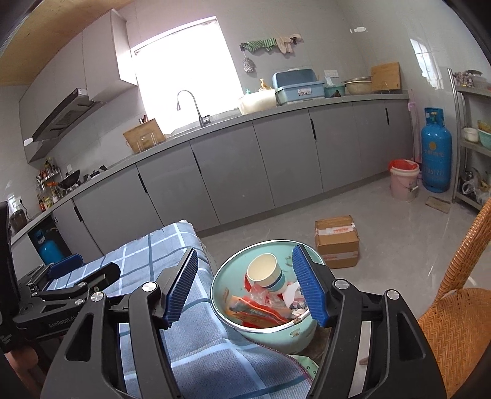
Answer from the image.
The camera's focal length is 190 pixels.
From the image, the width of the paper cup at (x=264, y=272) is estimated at 0.060 m.
